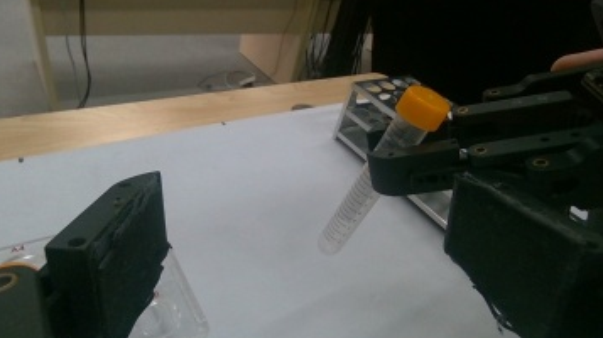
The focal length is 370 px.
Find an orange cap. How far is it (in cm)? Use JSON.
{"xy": [424, 107], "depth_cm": 15.5}
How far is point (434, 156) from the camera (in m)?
0.159
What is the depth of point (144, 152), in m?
0.354
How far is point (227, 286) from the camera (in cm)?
26.1
